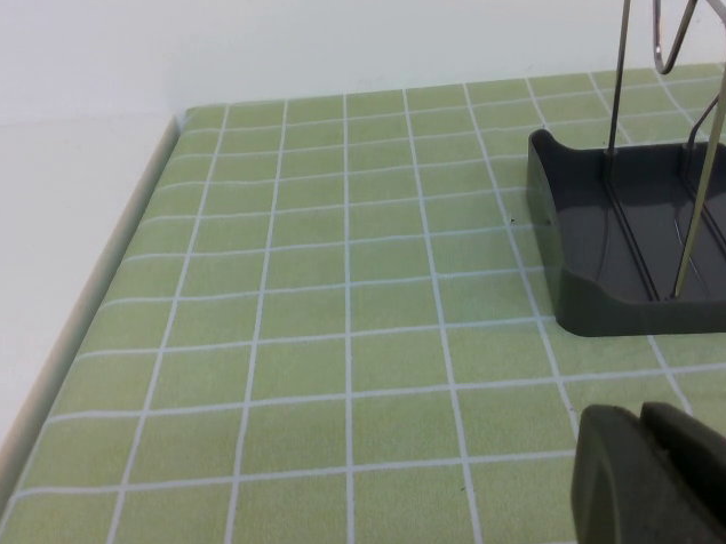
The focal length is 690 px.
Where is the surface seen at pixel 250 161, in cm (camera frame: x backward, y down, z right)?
(-49.3, -7.9, -8.0)

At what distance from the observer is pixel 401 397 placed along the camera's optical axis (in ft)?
1.036

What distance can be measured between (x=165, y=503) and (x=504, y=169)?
293 mm

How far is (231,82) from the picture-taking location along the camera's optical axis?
1.834 ft

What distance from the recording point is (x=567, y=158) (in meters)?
0.433

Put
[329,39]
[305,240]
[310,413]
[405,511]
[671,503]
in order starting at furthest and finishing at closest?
[329,39], [305,240], [310,413], [405,511], [671,503]

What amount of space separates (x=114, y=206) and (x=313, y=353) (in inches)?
8.03

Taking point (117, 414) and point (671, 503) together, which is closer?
point (671, 503)

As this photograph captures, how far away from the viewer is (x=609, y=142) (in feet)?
1.417

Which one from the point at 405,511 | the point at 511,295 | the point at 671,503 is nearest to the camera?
the point at 671,503

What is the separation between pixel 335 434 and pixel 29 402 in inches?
5.99

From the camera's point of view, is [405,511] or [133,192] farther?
[133,192]

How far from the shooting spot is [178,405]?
324mm

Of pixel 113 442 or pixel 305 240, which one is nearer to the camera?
pixel 113 442

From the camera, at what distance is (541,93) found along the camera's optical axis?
0.532 metres

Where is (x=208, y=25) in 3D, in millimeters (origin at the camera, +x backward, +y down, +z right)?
(-531, -187, -117)

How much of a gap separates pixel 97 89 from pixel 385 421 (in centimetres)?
40.2

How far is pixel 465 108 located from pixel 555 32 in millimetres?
92

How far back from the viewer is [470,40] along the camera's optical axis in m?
0.539

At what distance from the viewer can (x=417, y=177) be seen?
0.457m

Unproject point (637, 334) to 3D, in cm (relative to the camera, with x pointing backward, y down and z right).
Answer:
(-33.2, 3.0, 13.1)

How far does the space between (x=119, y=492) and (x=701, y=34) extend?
0.525 metres

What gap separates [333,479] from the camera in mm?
286
